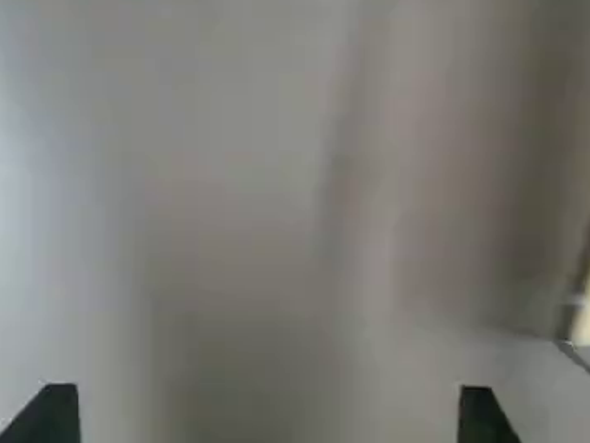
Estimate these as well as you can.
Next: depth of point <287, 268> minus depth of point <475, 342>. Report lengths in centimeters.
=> -6.7
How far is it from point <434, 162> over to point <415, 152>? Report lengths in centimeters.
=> 1.6
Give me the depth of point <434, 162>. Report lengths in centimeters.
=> 43.3
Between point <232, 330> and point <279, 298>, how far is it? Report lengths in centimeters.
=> 3.8
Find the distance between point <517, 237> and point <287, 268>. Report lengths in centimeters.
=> 17.4
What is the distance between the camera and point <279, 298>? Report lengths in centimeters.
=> 44.6
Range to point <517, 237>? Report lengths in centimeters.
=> 47.5
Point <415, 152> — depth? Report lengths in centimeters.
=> 42.6
